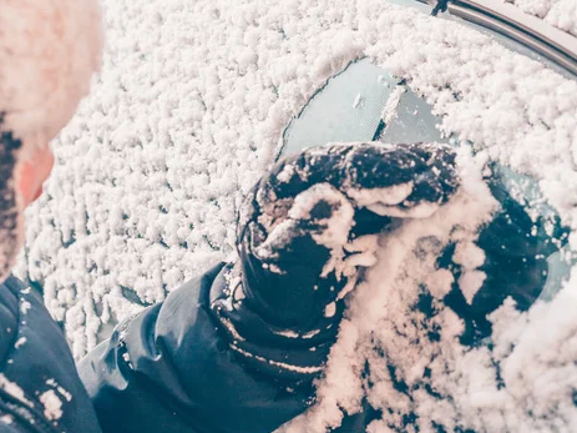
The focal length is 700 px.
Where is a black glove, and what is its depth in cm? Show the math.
Location: (319, 246)
Endpoints: (234, 351), (421, 144)
Size in the image = sqrt((421 - 234)^2 + (351 - 144)^2) = 279 px
True size ≈ 20.0 cm
Distance from the camera = focal length * true size / size in the image = 700 * 20.0 / 279 = 50.2 cm
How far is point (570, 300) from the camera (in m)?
0.500
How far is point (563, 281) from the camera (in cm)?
50.6
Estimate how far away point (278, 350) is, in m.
0.516
